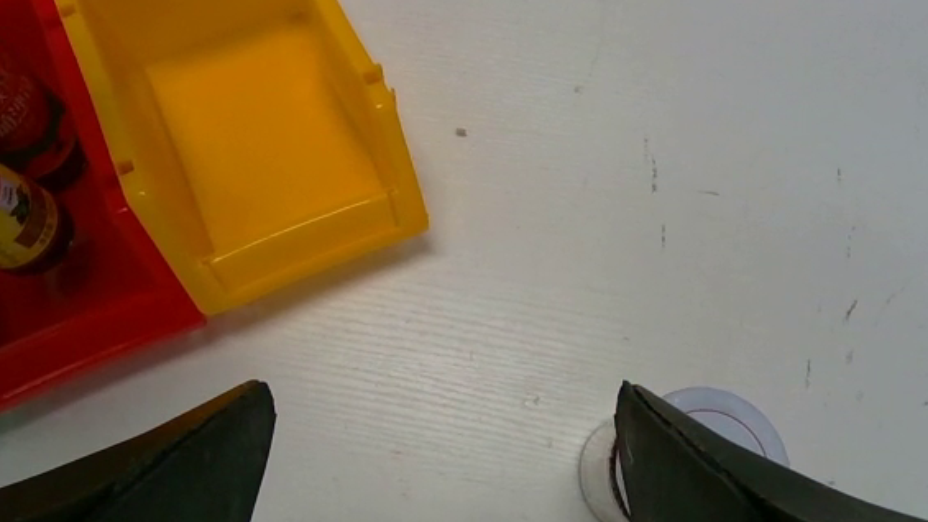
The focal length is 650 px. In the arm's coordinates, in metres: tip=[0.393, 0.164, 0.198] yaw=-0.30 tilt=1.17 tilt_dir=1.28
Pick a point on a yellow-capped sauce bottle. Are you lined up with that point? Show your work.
Yellow-capped sauce bottle: pixel (4, 220)
Where the gripper would land if lowered vertically: (462, 462)
Offset right in the image ≈ -0.200 m
Offset up in the image ≈ 0.096 m
Image right, in the arm's axes = (cos(yaw), sin(yaw)) = (cos(-0.30), sin(-0.30)) = (0.955, -0.296)
Image up, in the arm's axes = (-sin(yaw), cos(yaw)) = (0.296, 0.955)
Move = offset right * image right + offset up * image up = -0.200 * (0.955, -0.296) + 0.096 * (0.296, 0.955) = (-0.163, 0.151) m
Goal = tip + move = (0.393, 0.164) + (-0.163, 0.151) = (0.230, 0.315) m
Length of the move = sqrt((-0.163)^2 + 0.151^2) = 0.222 m
Lined up (within 0.02 m)? 0.222 >= 0.02, so no
